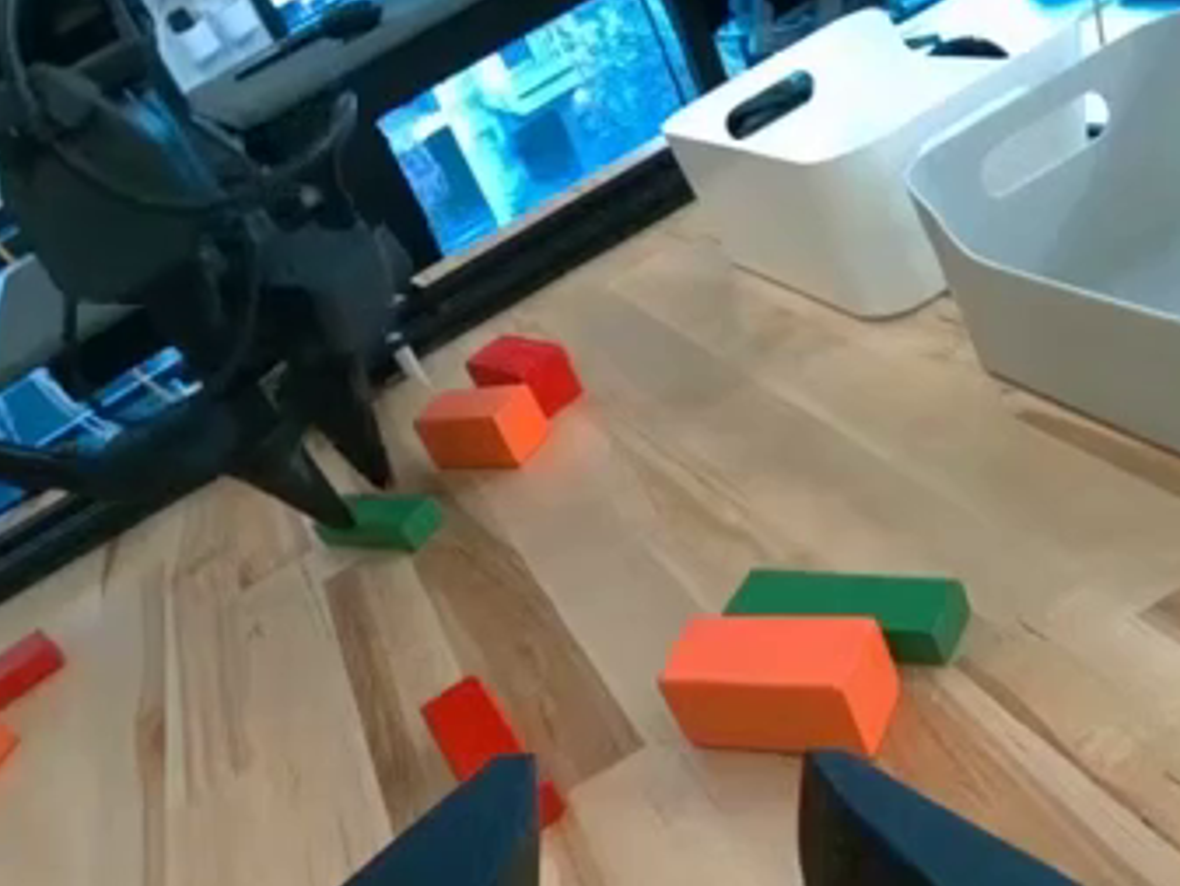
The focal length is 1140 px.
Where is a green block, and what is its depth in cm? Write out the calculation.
Pixel: (915, 604)
Endpoints: (726, 609), (964, 622)
Size in the image = √((964 − 726)² + (622 − 609)²) = 238 px
Real size ≈ 7.6 cm
Depth = focal length × real size / size in the image = 1140 × 7.6 / 238 = 36.4 cm
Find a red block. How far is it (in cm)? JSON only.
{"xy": [29, 663], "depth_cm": 61.3}
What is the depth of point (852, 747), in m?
0.318
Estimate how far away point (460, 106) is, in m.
3.296
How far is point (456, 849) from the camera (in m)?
0.083
